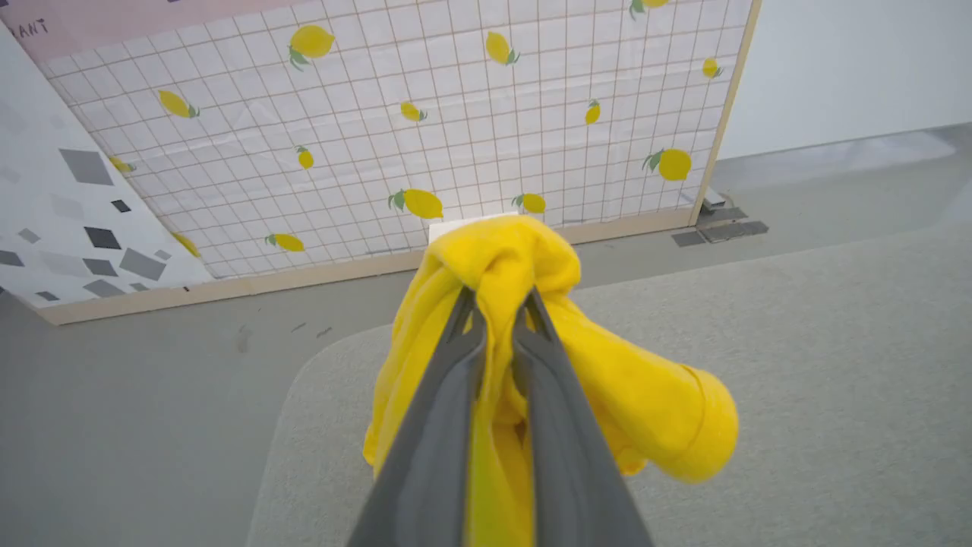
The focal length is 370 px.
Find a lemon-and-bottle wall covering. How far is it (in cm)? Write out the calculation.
Position in the image: (315, 126)
Endpoints: (95, 139), (714, 139)
Apparent size = 714 - 95 = 619 px
Actual size ≈ 123.9 cm
Distance = focal length × actual size / apparent size = 370 × 123.9 / 619 = 74.1 cm
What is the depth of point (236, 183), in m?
0.75
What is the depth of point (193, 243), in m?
0.84
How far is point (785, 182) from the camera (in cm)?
104.8
